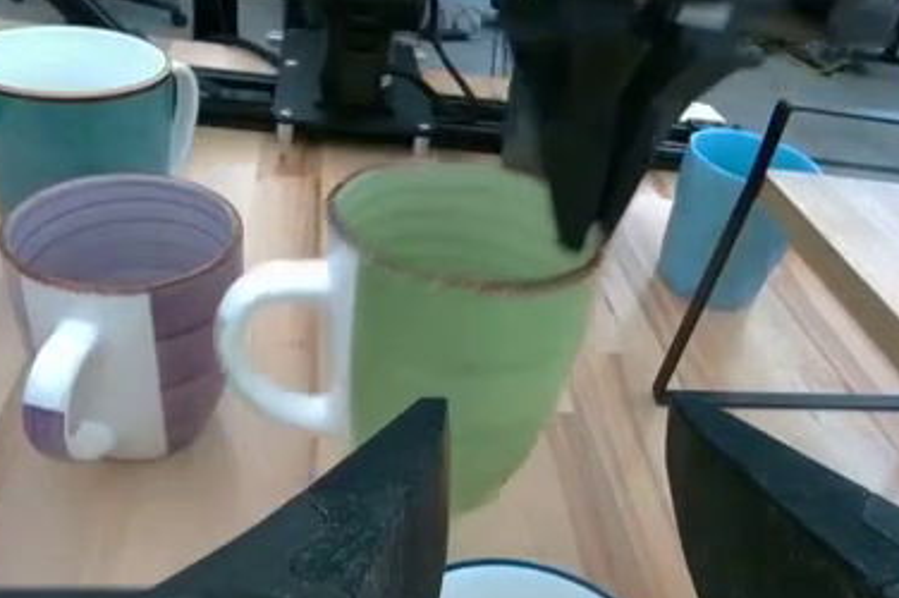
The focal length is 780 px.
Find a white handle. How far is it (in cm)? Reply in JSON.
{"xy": [60, 357], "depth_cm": 26.4}
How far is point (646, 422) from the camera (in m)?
0.420
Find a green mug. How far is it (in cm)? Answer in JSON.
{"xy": [77, 94], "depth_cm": 34.6}
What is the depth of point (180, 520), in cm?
31.6
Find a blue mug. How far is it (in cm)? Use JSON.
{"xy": [751, 266], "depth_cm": 50.3}
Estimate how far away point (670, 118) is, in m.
0.252
